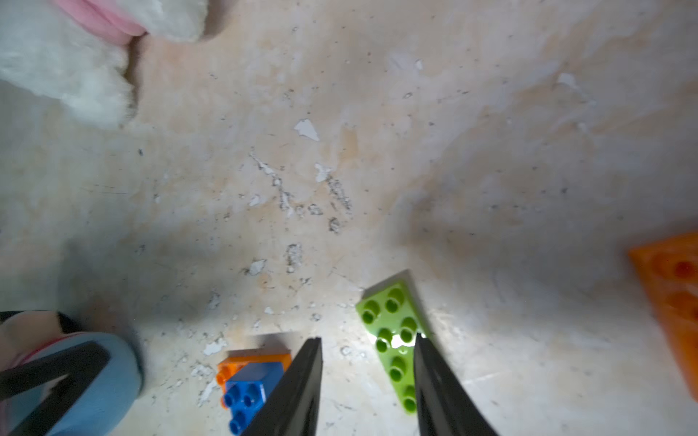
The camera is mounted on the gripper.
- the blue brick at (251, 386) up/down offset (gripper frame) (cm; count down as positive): 6.4
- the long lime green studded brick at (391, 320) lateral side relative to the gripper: right
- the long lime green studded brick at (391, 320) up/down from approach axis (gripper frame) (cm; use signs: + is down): 2.3
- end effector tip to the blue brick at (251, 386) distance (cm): 9.4
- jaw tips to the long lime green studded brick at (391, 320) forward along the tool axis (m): 0.035
